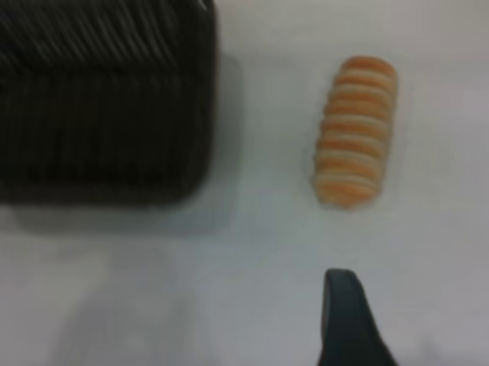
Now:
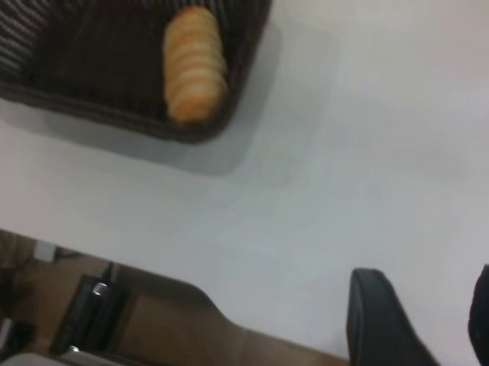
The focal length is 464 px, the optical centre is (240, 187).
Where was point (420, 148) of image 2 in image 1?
[435, 210]
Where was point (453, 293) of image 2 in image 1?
out of view
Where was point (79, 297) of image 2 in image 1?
out of view
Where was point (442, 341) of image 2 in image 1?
out of view
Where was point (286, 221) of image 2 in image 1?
[294, 315]
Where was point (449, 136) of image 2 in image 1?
[466, 193]
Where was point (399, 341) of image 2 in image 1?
on the gripper
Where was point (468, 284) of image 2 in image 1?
out of view
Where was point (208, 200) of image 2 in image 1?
[203, 298]
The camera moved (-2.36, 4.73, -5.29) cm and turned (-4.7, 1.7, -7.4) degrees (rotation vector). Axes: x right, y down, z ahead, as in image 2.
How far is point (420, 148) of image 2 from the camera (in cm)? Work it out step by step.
Same point in image 1: (435, 210)
Lens distortion: small
With the camera's turn undone = (435, 210) rotated by (4.7, -1.7, 7.4) degrees = (416, 196)
Parallax in y = 196 - 148 = 48 px
Pixels from centre = 196 - 187 = 9 px
Depth = (focal length * move down - pixels from centre * move ahead) / parallax = (464 * 4.73 - 9 * (-5.29)) / 48 = (2194.72 - (-47.61)) / 48 = 2242.33 / 48 = 46.7 cm
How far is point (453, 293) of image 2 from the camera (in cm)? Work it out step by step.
Same point in image 1: out of view, so can't triangulate
Estimated depth ~ 42.7 cm
